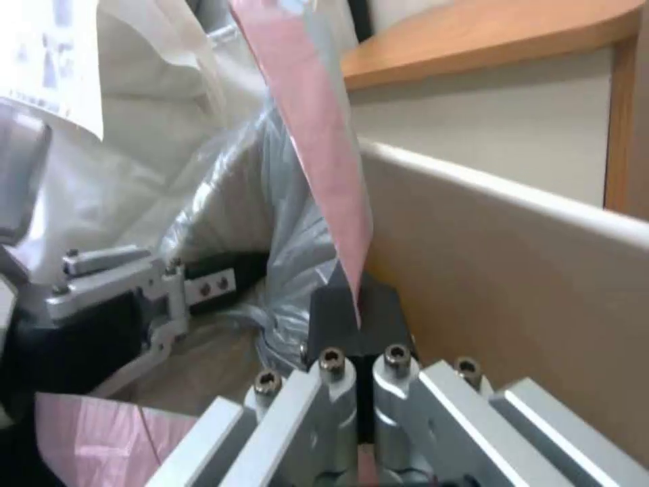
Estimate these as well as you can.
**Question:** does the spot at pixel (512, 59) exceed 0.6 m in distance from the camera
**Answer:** nope

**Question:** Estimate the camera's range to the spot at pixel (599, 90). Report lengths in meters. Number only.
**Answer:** 0.247

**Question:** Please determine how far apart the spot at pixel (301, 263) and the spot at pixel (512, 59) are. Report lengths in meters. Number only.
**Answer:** 0.221

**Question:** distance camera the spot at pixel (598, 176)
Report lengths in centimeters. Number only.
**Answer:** 27.1

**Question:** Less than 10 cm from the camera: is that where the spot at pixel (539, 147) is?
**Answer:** nope

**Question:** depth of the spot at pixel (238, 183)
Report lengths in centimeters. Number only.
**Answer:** 17.5

